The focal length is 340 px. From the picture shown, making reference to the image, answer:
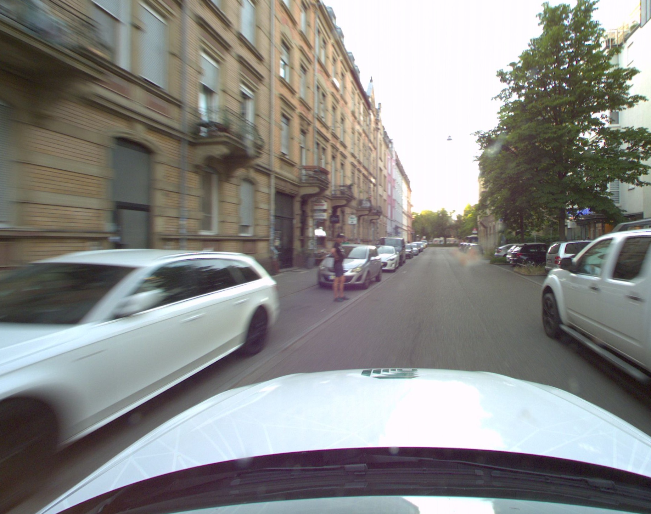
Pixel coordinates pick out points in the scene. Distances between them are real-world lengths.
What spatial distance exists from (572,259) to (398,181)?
60.1 meters

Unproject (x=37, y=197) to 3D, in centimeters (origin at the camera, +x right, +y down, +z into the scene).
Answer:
(-502, -108, 708)

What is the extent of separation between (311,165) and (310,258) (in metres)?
5.43

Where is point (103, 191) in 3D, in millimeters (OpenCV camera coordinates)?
(-4620, -1414, 8229)

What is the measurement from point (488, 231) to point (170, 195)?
50.2 meters

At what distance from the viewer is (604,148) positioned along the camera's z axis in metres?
13.3

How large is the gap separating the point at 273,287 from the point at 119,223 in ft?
17.5

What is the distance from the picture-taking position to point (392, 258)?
18.2m

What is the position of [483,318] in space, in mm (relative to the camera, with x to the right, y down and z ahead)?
(3187, 1233, 6527)

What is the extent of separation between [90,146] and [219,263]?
17.4ft

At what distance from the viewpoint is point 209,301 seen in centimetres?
406

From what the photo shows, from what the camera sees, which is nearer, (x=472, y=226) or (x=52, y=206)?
(x=52, y=206)

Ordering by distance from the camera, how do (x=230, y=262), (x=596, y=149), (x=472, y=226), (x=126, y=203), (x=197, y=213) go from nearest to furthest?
(x=230, y=262) → (x=126, y=203) → (x=197, y=213) → (x=596, y=149) → (x=472, y=226)

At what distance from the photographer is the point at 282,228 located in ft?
56.1

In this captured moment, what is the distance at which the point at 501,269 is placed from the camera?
18.9m

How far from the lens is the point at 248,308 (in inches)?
188

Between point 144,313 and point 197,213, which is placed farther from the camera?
point 197,213

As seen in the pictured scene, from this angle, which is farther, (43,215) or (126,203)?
(126,203)

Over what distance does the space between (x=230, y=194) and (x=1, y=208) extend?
250 inches

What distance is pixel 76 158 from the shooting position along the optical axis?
765cm

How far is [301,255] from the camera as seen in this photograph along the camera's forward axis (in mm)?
18403

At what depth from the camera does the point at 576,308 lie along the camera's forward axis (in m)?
4.20

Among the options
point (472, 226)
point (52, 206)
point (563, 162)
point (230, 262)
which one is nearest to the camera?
point (230, 262)
